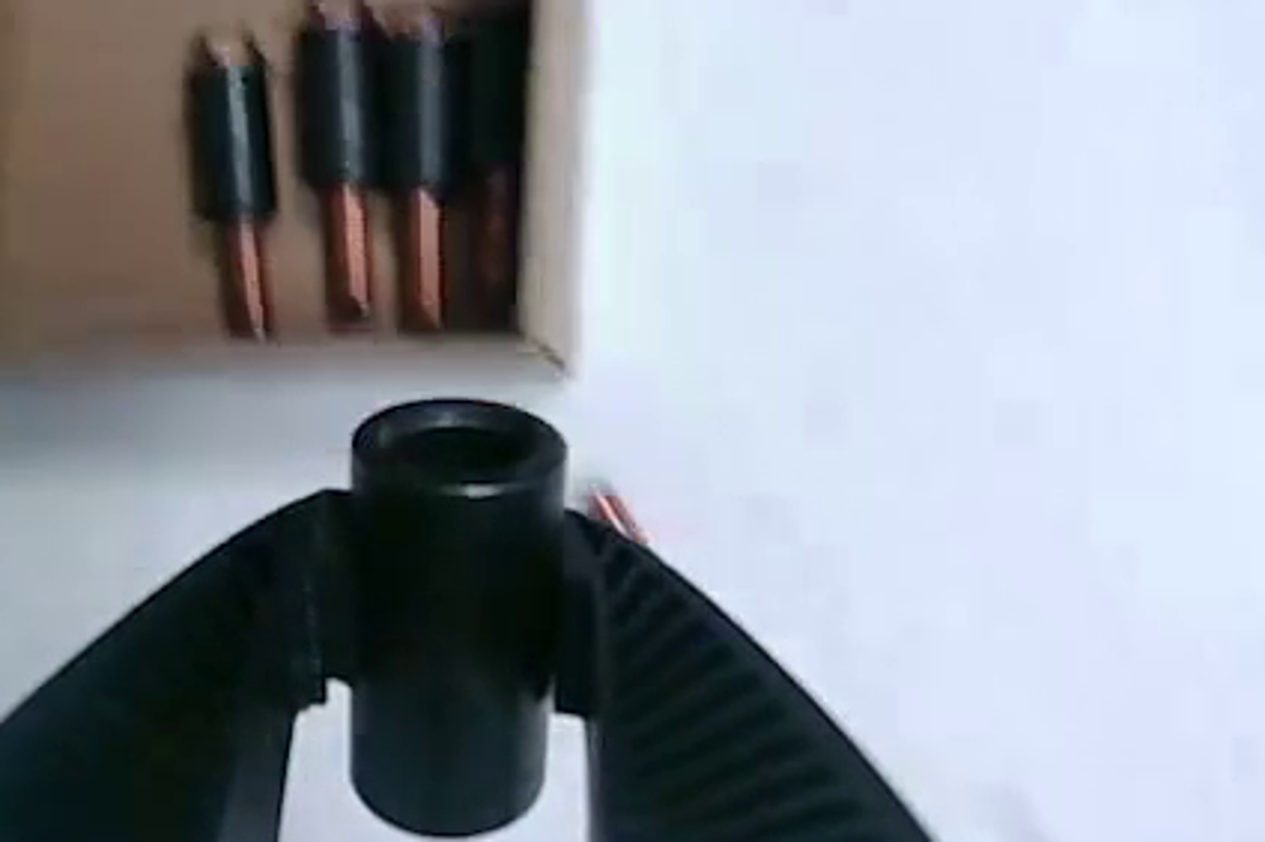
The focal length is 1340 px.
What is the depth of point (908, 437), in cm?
29.1
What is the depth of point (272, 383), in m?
0.320
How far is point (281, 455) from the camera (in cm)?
31.8
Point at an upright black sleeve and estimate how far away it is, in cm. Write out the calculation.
Pixel: (454, 682)
Edge pixels: (454, 401), (454, 837)
Span in the image = 837 − 401 = 436 px
Actual span ≈ 4.4 cm
Distance from the camera = focal length × actual span ÷ span in the image = 1340 × 4.4 ÷ 436 = 13.5 cm
